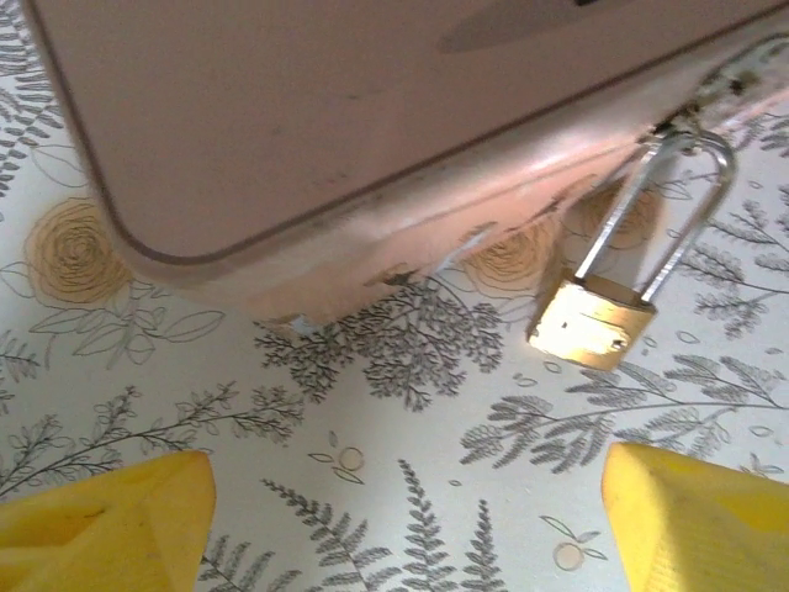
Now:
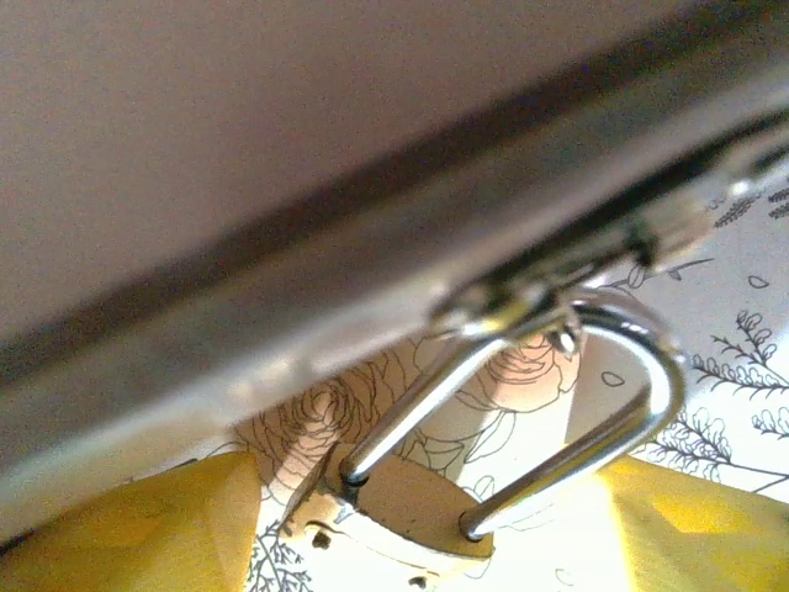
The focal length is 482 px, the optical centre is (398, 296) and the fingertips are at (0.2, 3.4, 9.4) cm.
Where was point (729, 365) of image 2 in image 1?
[740, 229]
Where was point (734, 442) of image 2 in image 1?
[745, 271]
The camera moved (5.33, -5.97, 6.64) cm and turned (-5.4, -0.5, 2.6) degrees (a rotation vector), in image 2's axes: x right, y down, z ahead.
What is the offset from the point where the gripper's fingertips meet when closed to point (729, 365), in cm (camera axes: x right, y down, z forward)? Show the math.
Match in image 1: (740, 229)
Lens distortion: small
Without the rotation = (740, 229) rotated by (5.4, 0.5, -2.6) degrees = (749, 165)
Parallax in y = 165 - 365 = -200 px
Pixels from centre = 165 - 296 = -131 px
Depth = (focal length · move down - pixels from centre · move ahead) / parallax = (482 · (-5.97) - (-131) · 6.64) / (-200) = (-2877.54 - (-869.84)) / (-200) = -2007.7 / (-200) = 10.0 cm
Right of the camera = (x - centre x) · depth / focal length = (729 - 398) · 10.0 / 482 = 6.9 cm
Down from the camera = (y - centre y) · depth / focal length = (365 - 296) · 10.0 / 482 = 1.4 cm
From the fingertips = (right, down, depth) - fingertips = (6.9, 1.4, 10.0) - (0.2, 3.4, 9.4) = (6.7, -2.0, 0.6) cm
Between the fingers? no
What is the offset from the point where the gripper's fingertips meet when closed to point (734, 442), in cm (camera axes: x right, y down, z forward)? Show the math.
Match in image 1: (745, 271)
Lens distortion: small
Without the rotation = (745, 271) rotated by (5.4, 0.5, -2.6) degrees = (753, 209)
Parallax in y = 209 - 442 = -233 px
Pixels from centre = 209 - 296 = -87 px
Depth = (focal length · move down - pixels from centre · move ahead) / parallax = (482 · (-5.97) - (-87) · 6.64) / (-233) = (-2877.54 - (-577.68)) / (-233) = -2299.86 / (-233) = 9.9 cm
Right of the camera = (x - centre x) · depth / focal length = (734 - 398) · 9.9 / 482 = 6.9 cm
Down from the camera = (y - centre y) · depth / focal length = (442 - 296) · 9.9 / 482 = 3.0 cm
From the fingertips = (right, down, depth) - fingertips = (6.9, 3.0, 9.9) - (0.2, 3.4, 9.4) = (6.7, -0.4, 0.5) cm
Between the fingers? no
